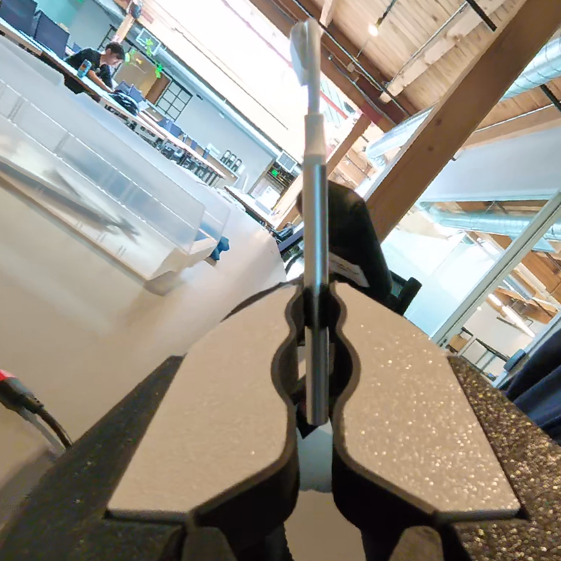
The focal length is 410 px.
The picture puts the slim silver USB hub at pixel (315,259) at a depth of 129 mm.
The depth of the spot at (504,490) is 59 mm.
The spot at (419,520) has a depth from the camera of 57 mm.
